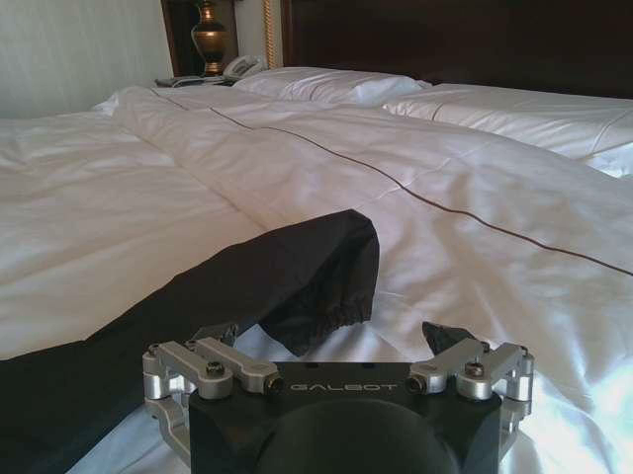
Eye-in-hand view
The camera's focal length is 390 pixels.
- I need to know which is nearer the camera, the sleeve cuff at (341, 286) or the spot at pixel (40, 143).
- The sleeve cuff at (341, 286).
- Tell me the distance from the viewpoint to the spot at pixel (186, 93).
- 134.9 centimeters.
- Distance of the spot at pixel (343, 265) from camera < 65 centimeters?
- Yes.
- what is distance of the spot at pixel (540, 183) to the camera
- 53.3 centimeters.
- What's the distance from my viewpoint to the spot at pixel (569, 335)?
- 30.2 centimeters.
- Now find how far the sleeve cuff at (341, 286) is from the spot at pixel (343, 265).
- 2.5 centimeters.
